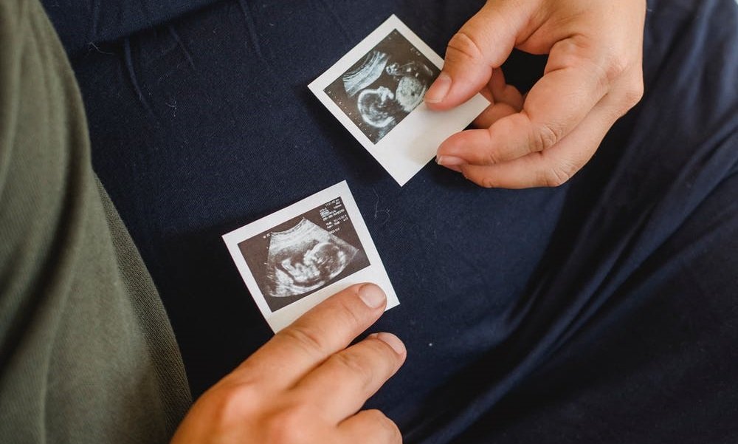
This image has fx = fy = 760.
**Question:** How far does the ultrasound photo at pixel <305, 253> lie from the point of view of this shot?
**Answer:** 32.1 centimeters.

